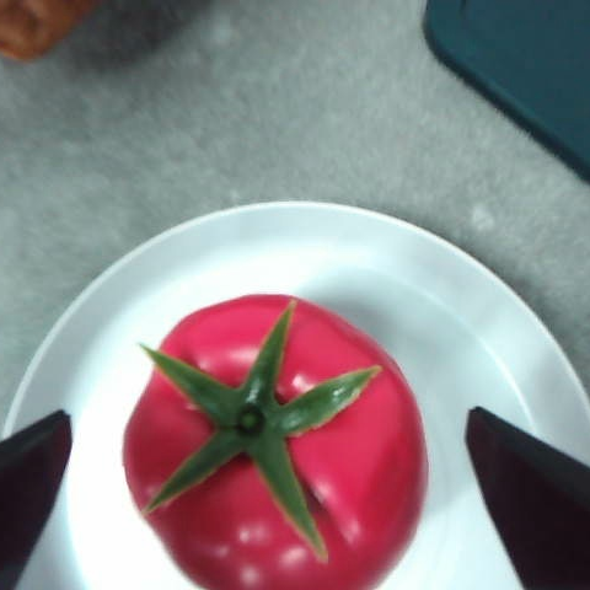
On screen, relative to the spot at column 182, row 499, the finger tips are higher.
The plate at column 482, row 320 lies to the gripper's right.
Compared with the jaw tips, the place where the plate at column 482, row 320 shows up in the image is higher.
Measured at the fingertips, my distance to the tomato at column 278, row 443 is 0.4 centimetres.
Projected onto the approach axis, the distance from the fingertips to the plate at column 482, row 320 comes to 5.9 centimetres.
